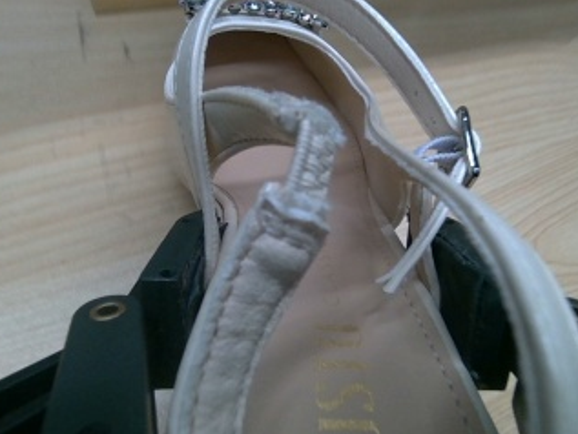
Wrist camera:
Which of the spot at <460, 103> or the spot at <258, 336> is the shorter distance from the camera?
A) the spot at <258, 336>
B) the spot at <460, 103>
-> A
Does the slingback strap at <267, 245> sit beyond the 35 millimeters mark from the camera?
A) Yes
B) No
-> A
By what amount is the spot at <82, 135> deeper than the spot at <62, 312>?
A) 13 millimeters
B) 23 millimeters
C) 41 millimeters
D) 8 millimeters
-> C
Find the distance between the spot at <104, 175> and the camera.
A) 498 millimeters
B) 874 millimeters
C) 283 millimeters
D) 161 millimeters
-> D
